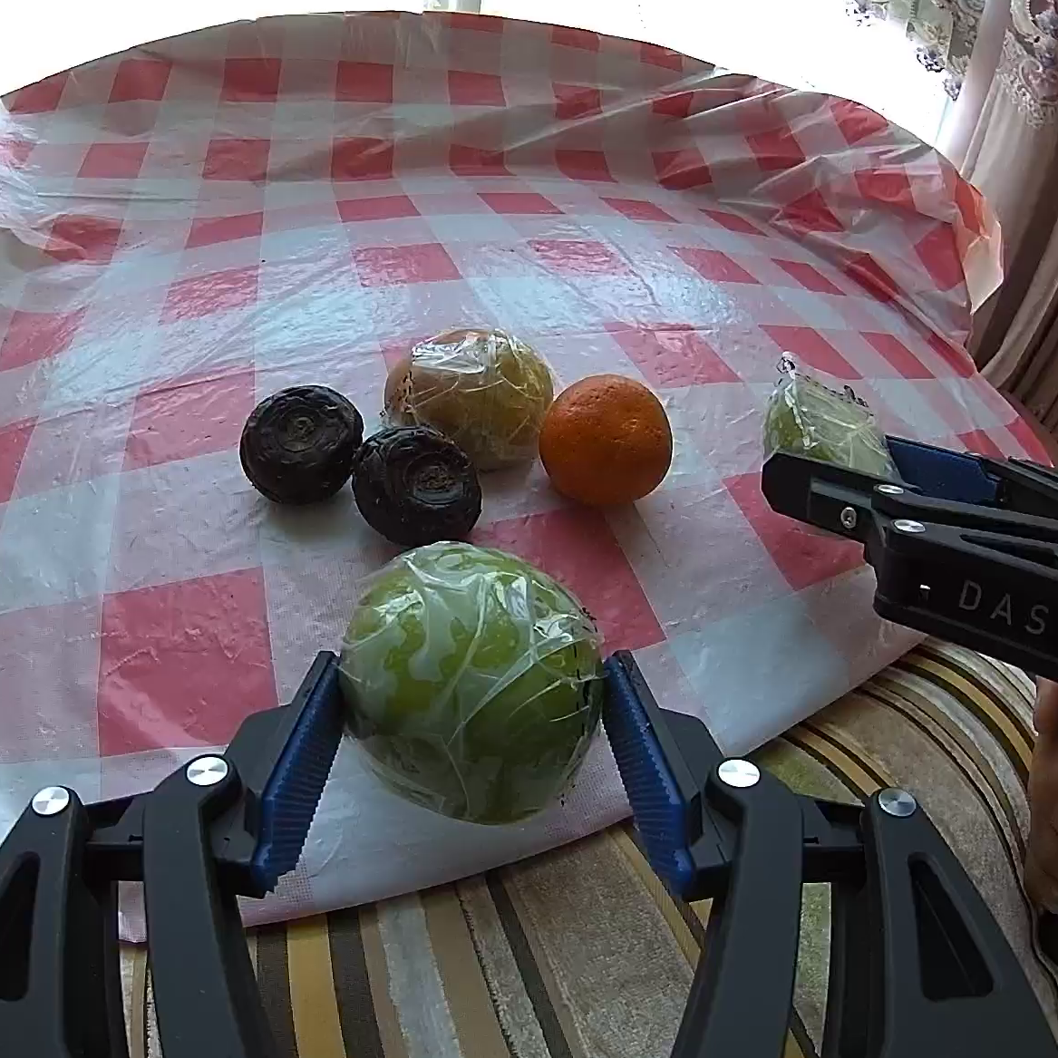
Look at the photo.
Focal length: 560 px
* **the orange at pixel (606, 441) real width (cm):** 4
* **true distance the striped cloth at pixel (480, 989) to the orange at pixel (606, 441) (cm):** 15
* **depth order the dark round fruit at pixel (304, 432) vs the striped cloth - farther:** dark round fruit
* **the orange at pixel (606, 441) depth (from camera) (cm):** 17
